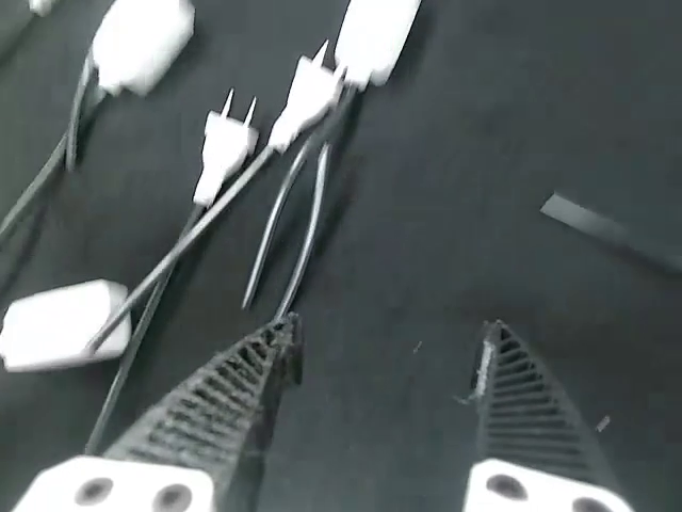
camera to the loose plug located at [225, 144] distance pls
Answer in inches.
Depth: 8.8 in.

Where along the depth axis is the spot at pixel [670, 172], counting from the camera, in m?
About 0.205 m.

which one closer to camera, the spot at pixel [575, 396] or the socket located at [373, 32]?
The spot at pixel [575, 396] is in front.

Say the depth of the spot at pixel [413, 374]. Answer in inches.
About 7.9 in.

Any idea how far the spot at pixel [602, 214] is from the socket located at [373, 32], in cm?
It comes to 12.9 cm.

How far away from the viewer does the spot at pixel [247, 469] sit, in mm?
Roughly 88 mm.

